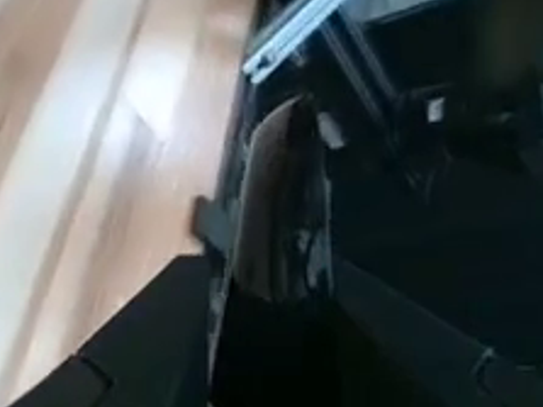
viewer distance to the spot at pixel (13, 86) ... 13.4 in
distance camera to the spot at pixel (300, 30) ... 22.5 in
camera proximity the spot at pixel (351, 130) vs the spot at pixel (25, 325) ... the spot at pixel (25, 325)
